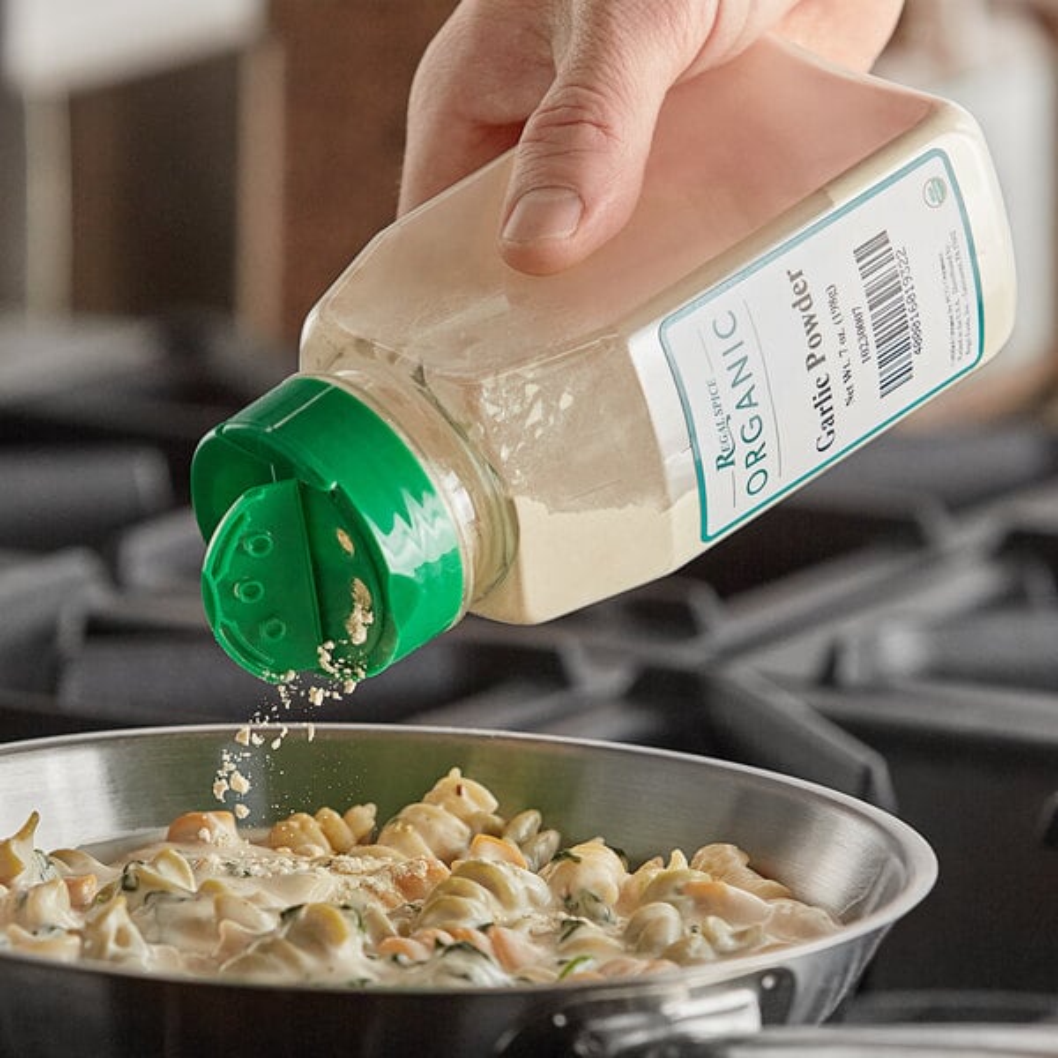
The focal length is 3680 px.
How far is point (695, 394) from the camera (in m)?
0.588
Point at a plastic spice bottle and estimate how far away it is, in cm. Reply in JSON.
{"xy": [602, 372], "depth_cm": 58.7}
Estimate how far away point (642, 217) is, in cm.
61.9
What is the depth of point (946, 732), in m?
0.776
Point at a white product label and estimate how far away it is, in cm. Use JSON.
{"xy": [826, 341], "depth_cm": 61.2}
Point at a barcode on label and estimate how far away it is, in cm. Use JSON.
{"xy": [886, 312], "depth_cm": 62.2}
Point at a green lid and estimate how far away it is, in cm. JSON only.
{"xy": [321, 535], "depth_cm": 56.6}
